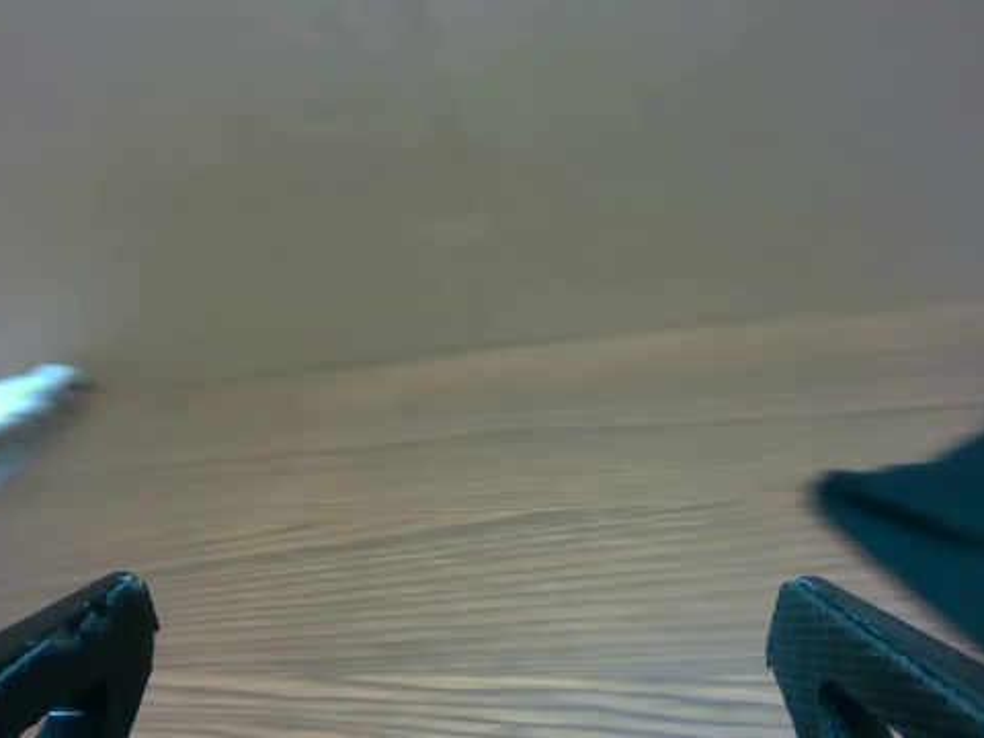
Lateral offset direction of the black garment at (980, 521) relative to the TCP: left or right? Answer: right
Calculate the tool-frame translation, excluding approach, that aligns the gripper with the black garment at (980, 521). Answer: 25.5 cm right and 13.3 cm down
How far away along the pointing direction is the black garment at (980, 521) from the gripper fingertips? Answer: 19.4 cm
